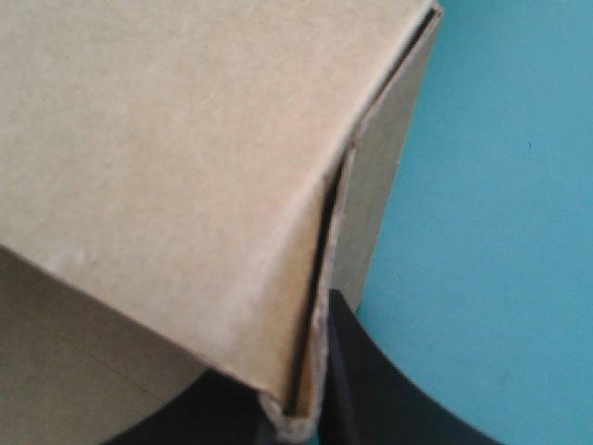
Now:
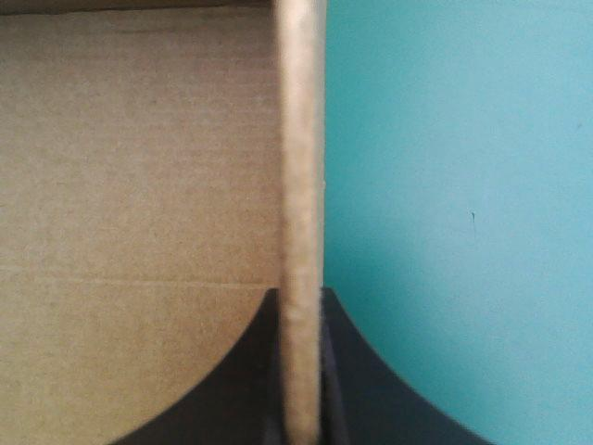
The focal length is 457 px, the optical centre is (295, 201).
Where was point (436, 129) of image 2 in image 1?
[515, 65]
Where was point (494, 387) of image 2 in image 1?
[537, 302]
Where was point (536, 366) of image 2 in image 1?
[584, 290]
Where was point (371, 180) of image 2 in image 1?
[441, 96]
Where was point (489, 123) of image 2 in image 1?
[568, 71]
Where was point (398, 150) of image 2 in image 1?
[474, 76]
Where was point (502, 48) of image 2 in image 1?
[588, 13]
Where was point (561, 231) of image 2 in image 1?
out of view
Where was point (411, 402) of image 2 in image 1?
on the gripper
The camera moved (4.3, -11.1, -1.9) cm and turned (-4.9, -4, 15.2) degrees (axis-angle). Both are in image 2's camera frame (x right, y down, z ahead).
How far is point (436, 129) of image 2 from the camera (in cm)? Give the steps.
In image 1: (515, 65)
Lens distortion: small
With the camera's turn undone = (515, 65) rotated by (4.9, 4, -15.2) degrees = (512, -46)
Disparity in y = -46 − 129 = -175 px
Pixels from centre = -46 − 201 = -247 px
Depth = (focal length × move down − pixels from centre × move ahead) ÷ disparity = (457 × (-11.1) − (-247) × (-1.9)) ÷ (-175) = (-5072.7 − 469.3) ÷ (-175) = -5542 ÷ (-175) = 31.7 cm
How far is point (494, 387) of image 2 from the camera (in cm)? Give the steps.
In image 1: (537, 302)
Lens distortion: small
With the camera's turn undone = (537, 302) rotated by (4.9, 4, -15.2) degrees = (590, 192)
Disparity in y = 192 − 387 = -195 px
Pixels from centre = 192 − 201 = -9 px
Depth = (focal length × move down − pixels from centre × move ahead) ÷ disparity = (457 × (-11.1) − (-9) × (-1.9)) ÷ (-195) = (-5072.7 − 17.1) ÷ (-195) = -5089.8 ÷ (-195) = 26.1 cm
